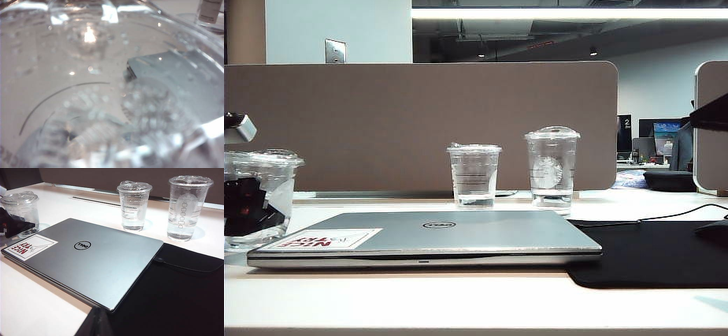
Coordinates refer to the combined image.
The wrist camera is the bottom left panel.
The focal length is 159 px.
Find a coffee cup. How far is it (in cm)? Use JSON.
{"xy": [22, 211], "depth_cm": 42.6}
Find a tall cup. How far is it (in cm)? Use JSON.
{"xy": [187, 207], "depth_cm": 36.4}
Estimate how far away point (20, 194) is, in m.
0.44
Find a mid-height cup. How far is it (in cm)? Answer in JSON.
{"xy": [133, 204], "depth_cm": 42.3}
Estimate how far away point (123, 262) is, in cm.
31.7
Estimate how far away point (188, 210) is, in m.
0.37
